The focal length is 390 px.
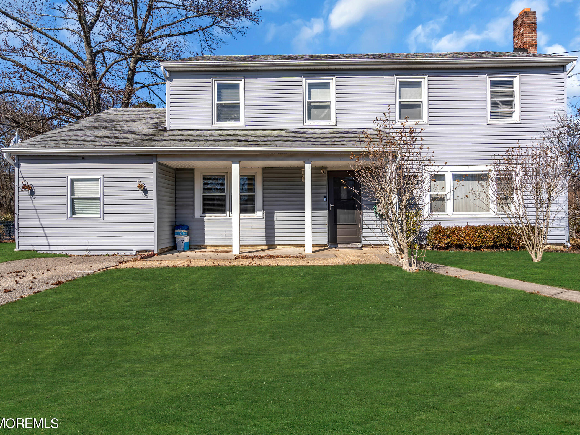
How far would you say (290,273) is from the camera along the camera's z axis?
8827 mm

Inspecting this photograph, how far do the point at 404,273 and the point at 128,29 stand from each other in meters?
22.6

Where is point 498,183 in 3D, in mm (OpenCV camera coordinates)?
(7054, -1140, 12950)

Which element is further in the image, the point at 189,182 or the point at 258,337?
the point at 189,182

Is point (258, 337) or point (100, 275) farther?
point (100, 275)

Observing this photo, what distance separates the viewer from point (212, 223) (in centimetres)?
1339

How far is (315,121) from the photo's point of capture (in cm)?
1344

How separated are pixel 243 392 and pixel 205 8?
2572 cm

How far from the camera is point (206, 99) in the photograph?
13.5 metres

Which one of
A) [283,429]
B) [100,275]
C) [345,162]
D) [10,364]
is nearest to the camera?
[283,429]

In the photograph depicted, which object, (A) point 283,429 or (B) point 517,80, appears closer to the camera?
(A) point 283,429

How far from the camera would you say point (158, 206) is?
1213cm

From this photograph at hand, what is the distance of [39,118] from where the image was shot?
71.2ft

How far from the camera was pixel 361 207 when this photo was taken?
522 inches

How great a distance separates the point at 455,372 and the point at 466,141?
11.0m

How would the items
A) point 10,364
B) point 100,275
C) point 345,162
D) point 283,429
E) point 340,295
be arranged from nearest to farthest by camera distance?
point 283,429
point 10,364
point 340,295
point 100,275
point 345,162

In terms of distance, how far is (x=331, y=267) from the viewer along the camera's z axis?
9355 mm

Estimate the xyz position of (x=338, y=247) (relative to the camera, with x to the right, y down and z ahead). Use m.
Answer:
(1.65, 1.03, 13.01)

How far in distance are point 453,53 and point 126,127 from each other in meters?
12.3

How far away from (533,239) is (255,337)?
8921 millimetres

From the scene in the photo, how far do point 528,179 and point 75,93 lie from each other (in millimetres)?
23458

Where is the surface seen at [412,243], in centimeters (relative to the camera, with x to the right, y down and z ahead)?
(304, 64, 952)

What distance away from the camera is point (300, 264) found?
9.82 meters
